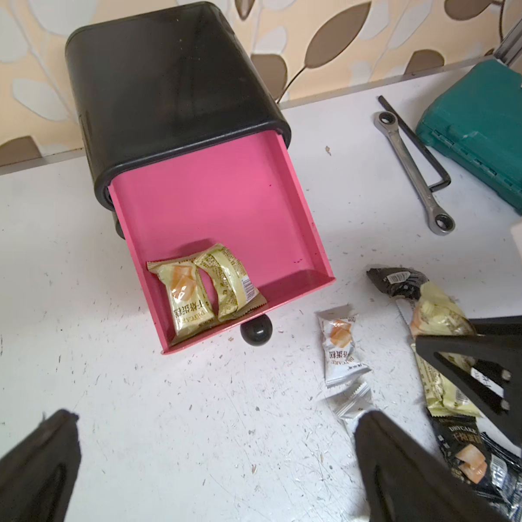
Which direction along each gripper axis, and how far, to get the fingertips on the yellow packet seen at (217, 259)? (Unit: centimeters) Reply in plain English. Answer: In the tool frame, the offset from the fingertips to the yellow packet seen at (217, 259) is 0.3 centimetres to the left, 3.2 centimetres down and 17.3 centimetres forward.
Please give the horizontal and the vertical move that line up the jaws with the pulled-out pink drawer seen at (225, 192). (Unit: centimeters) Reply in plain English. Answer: Roughly 0.6 centimetres to the right and 0.7 centimetres up.
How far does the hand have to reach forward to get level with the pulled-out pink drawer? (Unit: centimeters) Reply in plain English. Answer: 24.1 centimetres ahead.
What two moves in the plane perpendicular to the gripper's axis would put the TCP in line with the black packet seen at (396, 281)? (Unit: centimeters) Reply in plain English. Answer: The sideways and vertical offset from the gripper's axis to the black packet seen at (396, 281) is 22.1 centimetres to the right and 10.0 centimetres down.
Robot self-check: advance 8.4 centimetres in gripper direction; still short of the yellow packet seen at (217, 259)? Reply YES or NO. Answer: YES
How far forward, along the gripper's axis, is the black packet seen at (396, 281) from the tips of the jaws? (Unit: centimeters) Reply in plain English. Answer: That'd be 25.1 centimetres.
